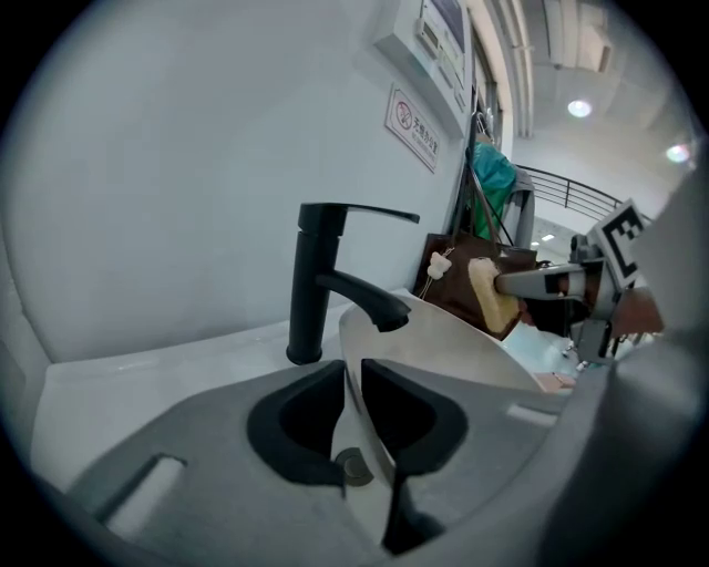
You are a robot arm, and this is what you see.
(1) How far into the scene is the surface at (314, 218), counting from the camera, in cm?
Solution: 12.6 centimetres
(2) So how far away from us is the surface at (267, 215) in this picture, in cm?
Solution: 19.4 centimetres
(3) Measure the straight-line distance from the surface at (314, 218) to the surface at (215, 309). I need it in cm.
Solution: 18.3 centimetres
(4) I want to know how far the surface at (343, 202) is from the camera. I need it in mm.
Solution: 267 millimetres
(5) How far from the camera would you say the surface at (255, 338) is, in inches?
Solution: 7.7 inches
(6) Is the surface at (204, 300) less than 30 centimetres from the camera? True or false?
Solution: True
